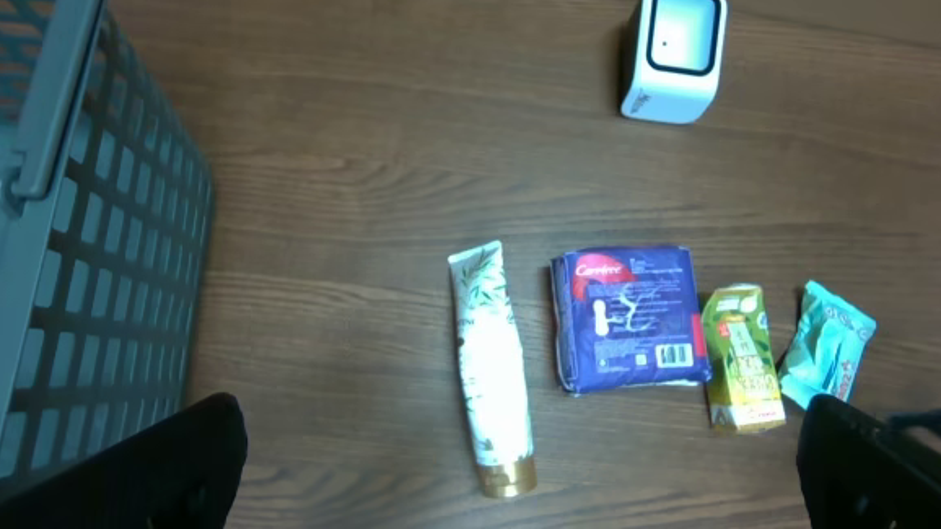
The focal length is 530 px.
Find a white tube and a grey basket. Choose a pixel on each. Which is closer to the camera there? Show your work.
White tube: pixel (487, 332), depth ≈ 44.9 cm
Grey basket: pixel (105, 194), depth ≈ 27.9 cm
Comparison: 27.9 < 44.9
Closer to the camera: grey basket
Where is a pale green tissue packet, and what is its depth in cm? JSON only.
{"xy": [834, 326], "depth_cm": 51.9}
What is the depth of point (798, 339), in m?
0.532
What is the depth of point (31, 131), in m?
0.210
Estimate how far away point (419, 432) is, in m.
0.469
